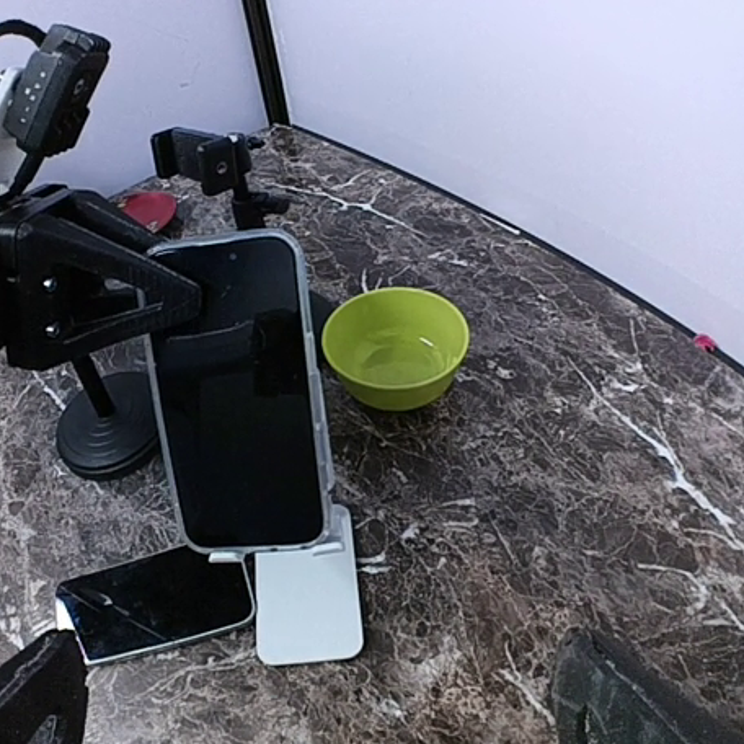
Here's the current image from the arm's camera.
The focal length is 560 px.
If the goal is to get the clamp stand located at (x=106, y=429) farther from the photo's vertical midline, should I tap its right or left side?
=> right
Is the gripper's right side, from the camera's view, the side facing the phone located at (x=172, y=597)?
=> no
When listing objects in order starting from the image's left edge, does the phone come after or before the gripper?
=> before
